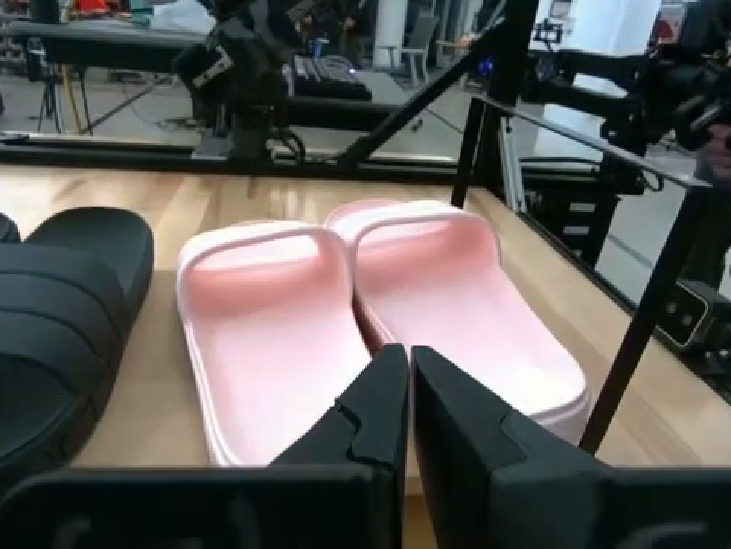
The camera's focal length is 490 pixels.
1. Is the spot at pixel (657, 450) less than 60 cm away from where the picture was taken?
Yes
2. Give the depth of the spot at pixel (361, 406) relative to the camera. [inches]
2.9
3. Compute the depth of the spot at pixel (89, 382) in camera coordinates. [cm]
22.0
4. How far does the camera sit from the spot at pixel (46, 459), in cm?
19.0
